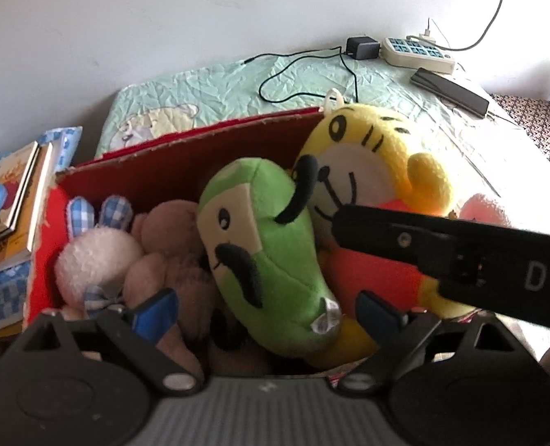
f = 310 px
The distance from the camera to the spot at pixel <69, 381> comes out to 5.0 cm.
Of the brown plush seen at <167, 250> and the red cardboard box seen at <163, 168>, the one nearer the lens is the brown plush.
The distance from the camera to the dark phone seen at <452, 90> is 47.8 cm.
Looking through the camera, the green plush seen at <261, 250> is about 16.0 cm away.
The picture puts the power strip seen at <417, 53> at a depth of 51.7 cm.
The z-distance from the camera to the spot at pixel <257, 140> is 24.1 cm.
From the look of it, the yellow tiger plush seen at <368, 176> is 17.8 cm from the camera.
